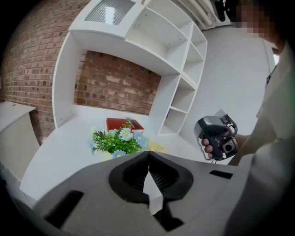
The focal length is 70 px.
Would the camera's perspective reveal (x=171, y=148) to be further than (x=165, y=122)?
No

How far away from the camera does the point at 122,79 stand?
55.5 cm

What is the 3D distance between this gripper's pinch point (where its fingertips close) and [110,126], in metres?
0.387

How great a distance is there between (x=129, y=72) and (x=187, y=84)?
1.718 feet

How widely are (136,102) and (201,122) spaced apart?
64.3cm

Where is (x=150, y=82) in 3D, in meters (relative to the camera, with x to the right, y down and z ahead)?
(0.023, -0.359, 0.674)

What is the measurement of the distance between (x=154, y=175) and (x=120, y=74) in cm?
68.7

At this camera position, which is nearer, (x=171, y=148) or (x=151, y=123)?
(x=171, y=148)

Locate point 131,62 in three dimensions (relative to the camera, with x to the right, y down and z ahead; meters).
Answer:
(-0.141, -0.494, 0.521)

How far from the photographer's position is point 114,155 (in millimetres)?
151

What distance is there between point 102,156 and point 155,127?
0.453 metres

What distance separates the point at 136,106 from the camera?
2.364 feet

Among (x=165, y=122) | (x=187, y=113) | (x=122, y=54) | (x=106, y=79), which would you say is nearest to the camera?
(x=122, y=54)

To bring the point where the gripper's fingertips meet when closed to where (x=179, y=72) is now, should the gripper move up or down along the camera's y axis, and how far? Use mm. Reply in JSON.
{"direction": "up", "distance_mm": 372}

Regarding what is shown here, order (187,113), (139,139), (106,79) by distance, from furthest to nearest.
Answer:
(187,113) → (106,79) → (139,139)

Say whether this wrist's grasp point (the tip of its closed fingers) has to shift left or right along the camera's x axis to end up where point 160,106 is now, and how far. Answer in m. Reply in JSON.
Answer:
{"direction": "right", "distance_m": 0.098}

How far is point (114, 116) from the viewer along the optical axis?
571mm

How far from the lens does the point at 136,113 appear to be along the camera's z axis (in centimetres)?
75.3

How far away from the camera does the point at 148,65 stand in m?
0.466

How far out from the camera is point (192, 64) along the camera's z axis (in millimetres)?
585

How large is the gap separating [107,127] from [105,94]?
32.5 cm

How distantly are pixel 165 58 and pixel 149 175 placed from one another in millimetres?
881

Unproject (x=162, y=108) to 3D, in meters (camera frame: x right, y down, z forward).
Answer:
(0.118, -0.074, 0.566)

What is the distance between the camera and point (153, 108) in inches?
26.30

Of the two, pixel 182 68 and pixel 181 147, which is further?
pixel 181 147

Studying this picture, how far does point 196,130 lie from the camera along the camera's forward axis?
5.53 inches

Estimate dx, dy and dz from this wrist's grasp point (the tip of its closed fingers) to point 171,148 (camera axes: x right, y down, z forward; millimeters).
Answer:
(167, 173, 362)
